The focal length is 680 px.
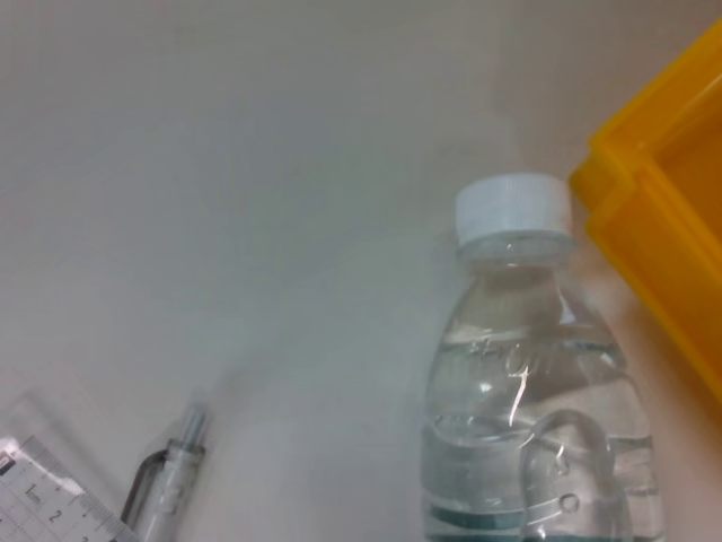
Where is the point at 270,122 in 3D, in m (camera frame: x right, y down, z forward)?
(-0.033, -0.051, 0.230)

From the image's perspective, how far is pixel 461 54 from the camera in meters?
0.24

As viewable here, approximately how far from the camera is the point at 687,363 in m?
0.22

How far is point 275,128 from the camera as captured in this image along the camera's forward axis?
0.754ft

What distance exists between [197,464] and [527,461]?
0.09 m

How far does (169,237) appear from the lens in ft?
0.71

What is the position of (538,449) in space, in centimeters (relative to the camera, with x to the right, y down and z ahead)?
(4.3, 4.5, 17.3)

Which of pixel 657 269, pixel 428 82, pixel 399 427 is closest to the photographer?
pixel 657 269

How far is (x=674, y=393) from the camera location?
0.22 m

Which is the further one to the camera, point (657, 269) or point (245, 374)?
point (245, 374)

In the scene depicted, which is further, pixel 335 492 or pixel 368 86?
pixel 368 86

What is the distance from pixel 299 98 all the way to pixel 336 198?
0.04 metres

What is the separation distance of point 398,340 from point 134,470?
0.283 feet

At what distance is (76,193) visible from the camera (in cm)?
21.9

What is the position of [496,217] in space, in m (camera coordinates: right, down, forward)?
(0.035, -0.015, 0.189)

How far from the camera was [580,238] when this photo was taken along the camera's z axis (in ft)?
0.74

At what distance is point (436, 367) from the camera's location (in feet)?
0.68

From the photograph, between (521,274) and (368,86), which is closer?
(521,274)

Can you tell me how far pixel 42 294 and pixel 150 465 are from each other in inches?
2.47

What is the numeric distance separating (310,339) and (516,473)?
7.4 centimetres

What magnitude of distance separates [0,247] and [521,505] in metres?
0.17

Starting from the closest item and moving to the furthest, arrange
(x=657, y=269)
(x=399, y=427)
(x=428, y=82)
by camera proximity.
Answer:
(x=657, y=269)
(x=399, y=427)
(x=428, y=82)

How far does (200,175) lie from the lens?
22.4 cm
